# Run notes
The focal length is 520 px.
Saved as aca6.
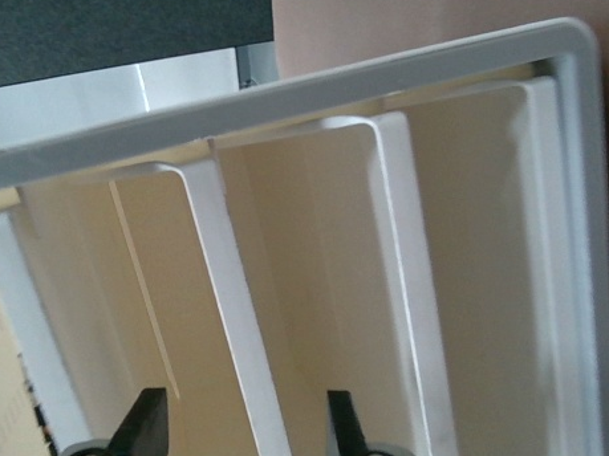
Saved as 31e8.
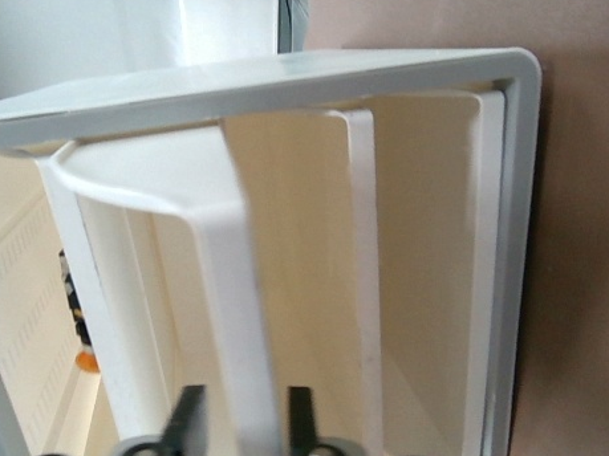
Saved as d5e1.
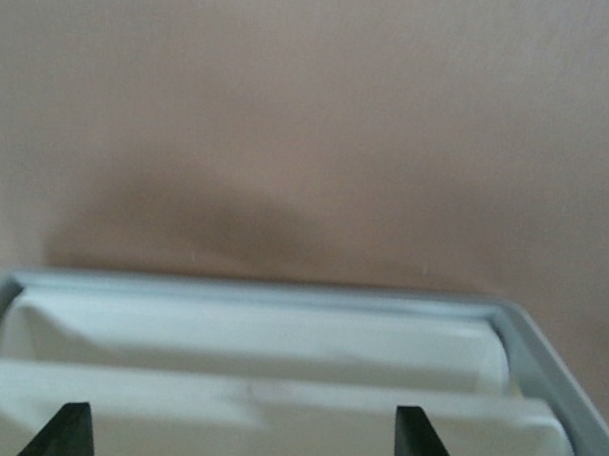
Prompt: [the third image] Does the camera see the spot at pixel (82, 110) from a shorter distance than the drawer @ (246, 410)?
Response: No

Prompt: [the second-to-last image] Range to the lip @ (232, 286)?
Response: About 0.133 m

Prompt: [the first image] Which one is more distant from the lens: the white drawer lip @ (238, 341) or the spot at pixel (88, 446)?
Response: The white drawer lip @ (238, 341)

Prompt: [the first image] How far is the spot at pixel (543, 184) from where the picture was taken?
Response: About 0.215 m

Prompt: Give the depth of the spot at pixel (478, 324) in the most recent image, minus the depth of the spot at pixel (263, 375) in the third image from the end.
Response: 0.088 m

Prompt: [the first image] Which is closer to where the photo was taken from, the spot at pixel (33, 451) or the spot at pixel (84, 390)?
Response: The spot at pixel (84, 390)

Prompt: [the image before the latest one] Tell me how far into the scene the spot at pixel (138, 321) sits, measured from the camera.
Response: About 0.281 m

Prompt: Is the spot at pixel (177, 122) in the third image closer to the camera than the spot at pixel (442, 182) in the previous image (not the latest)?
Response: Yes

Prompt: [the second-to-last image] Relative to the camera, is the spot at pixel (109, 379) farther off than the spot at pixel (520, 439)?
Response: No

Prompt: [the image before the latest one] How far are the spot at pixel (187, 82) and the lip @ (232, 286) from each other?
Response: About 0.168 m

